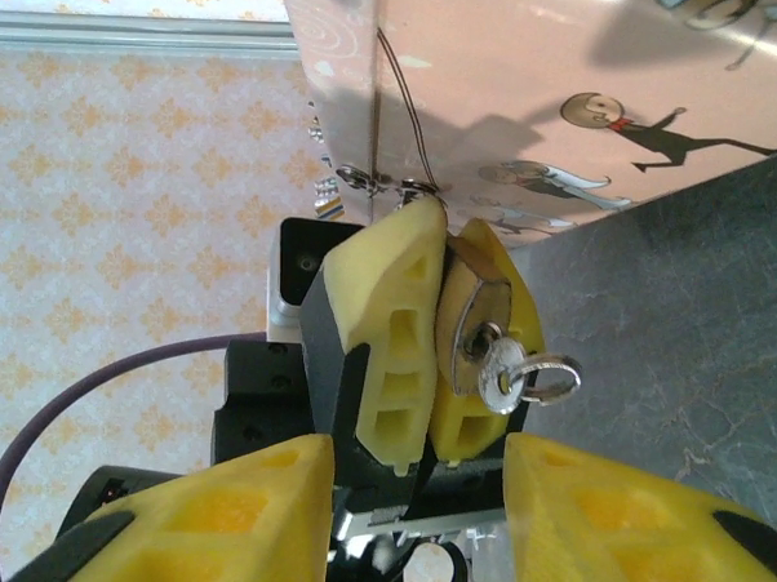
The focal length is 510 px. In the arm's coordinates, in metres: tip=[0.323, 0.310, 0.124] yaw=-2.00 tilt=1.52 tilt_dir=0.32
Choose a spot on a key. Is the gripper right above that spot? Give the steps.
Key: at (491, 356)
Going straight down, the gripper lands: right of the picture
Offset right in the picture ≈ -0.010 m
Offset up in the picture ≈ 0.021 m
Picture right, in the arm's axes = (cos(yaw), sin(yaw)) = (cos(-2.00), sin(-2.00)) = (-0.416, -0.909)
Picture up, in the arm's axes = (-sin(yaw), cos(yaw)) = (0.909, -0.416)
Move = offset right × picture right + offset up × picture up = -0.010 × (-0.416, -0.909) + 0.021 × (0.909, -0.416) = (0.023, 0.000) m
Target = tip + move = (0.323, 0.310) + (0.023, 0.000) = (0.346, 0.310) m
Length of the move = √(0.023² + 0.000²) = 0.023 m
Lined up (within 0.02 m)? 0.023 ≥ 0.02, so no
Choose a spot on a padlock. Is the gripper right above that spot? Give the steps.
Padlock: at (474, 309)
Going straight down, the gripper lands: right of the picture
Offset right in the picture ≈ -0.004 m
Offset up in the picture ≈ 0.030 m
Picture right, in the arm's axes = (cos(yaw), sin(yaw)) = (cos(-2.00), sin(-2.00)) = (-0.416, -0.909)
Picture up, in the arm's axes = (-sin(yaw), cos(yaw)) = (0.909, -0.416)
Move = offset right × picture right + offset up × picture up = -0.004 × (-0.416, -0.909) + 0.030 × (0.909, -0.416) = (0.029, -0.009) m
Target = tip + move = (0.323, 0.310) + (0.029, -0.009) = (0.352, 0.301) m
Length of the move = √(0.029² + (-0.009)²) = 0.030 m
Lined up (within 0.02 m)? 0.030 ≥ 0.02, so no
